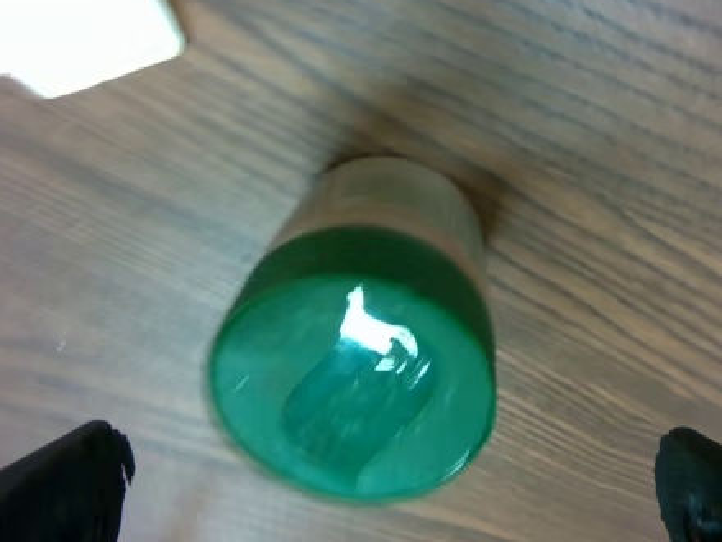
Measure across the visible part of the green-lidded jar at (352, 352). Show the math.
Actual span ≈ 9.6 cm
Endpoints: (352, 163), (352, 498)
Span in pixels = 498 - 163 = 335 px
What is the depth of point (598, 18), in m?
0.155
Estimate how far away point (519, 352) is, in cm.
21.0
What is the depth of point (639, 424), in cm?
22.2
